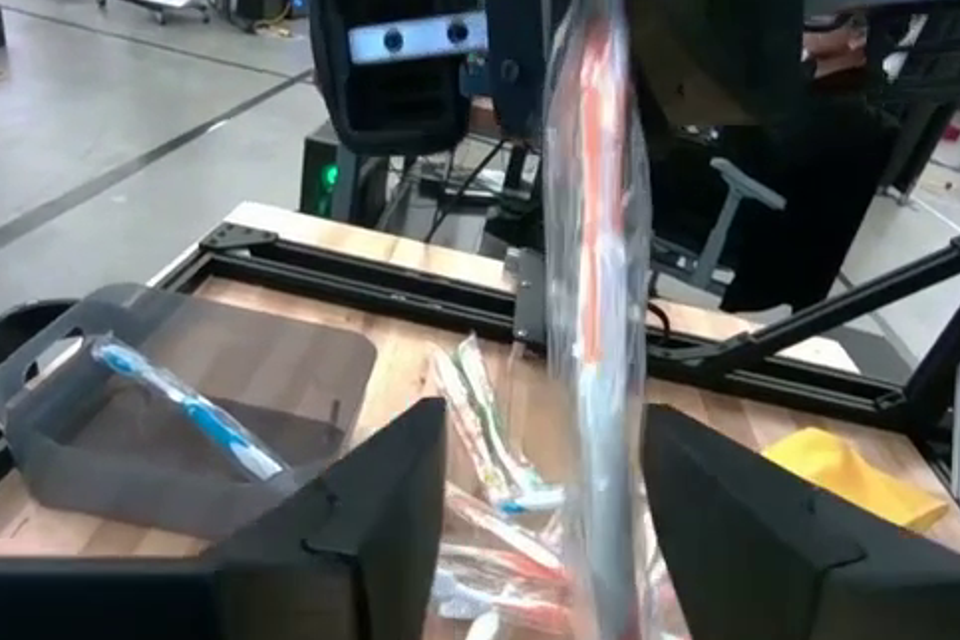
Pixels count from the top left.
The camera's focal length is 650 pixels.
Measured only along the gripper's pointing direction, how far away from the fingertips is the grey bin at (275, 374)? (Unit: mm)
362 mm
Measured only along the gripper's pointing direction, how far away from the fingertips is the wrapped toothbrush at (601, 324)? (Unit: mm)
6 mm
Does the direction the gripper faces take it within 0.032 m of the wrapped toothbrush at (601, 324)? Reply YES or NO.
YES
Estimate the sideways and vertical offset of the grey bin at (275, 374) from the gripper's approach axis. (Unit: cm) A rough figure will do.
18 cm left, 15 cm down
